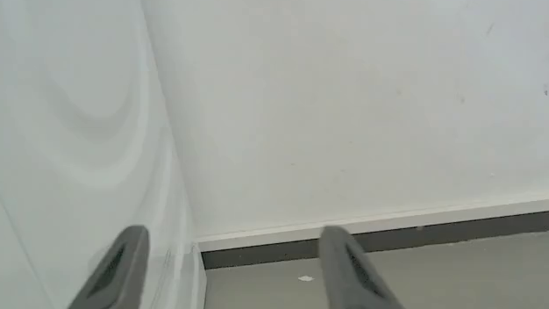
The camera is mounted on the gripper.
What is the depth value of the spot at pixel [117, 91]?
approx. 0.423 metres

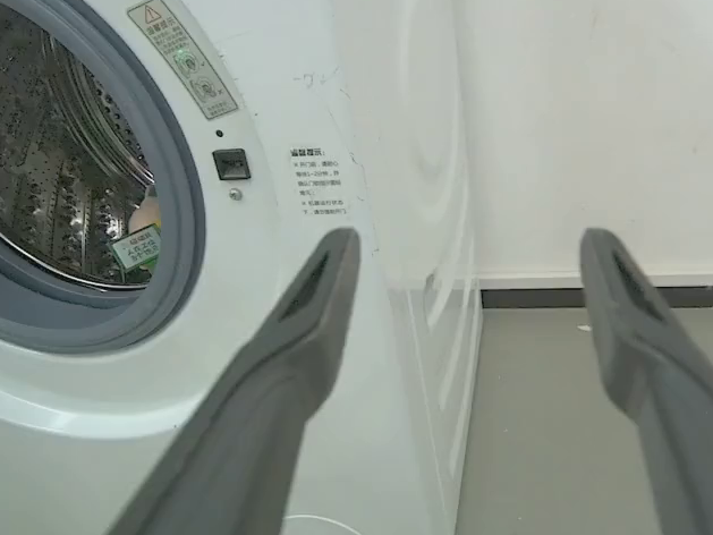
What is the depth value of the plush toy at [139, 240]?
approx. 0.654 metres

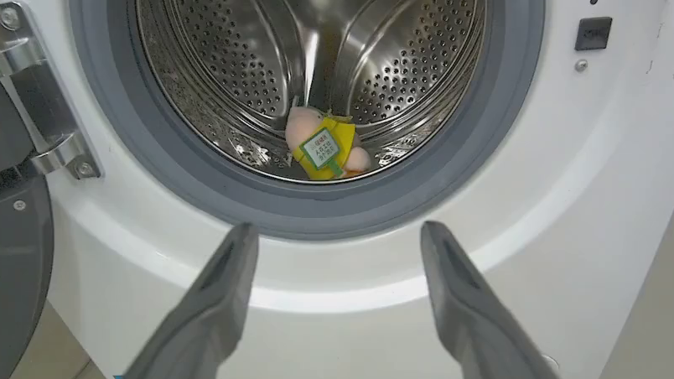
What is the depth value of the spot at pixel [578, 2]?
approx. 0.282 metres

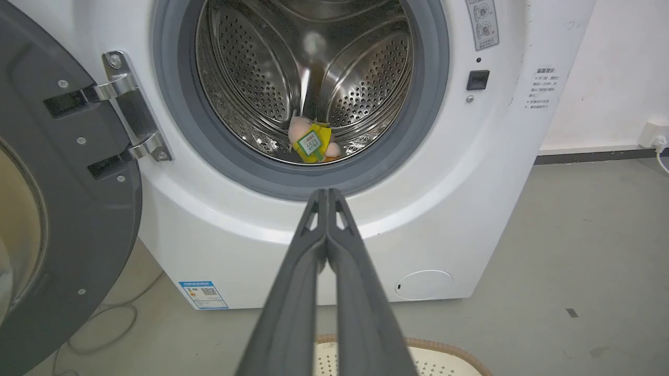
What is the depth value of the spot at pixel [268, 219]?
approx. 0.430 metres

